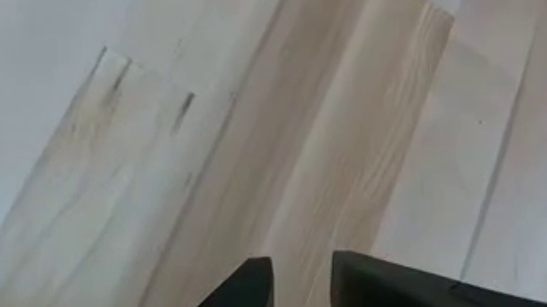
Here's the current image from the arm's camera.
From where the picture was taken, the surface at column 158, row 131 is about 21.0 centimeters away.
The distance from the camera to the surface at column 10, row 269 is 18.0 centimeters.
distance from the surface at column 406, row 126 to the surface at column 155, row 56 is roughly 11.5 centimeters
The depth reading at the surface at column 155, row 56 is 21.6 centimeters.
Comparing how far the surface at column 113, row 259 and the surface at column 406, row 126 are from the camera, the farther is the surface at column 406, row 126.
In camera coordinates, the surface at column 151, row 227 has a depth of 20.0 centimeters.
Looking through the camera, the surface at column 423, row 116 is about 25.4 centimeters away.
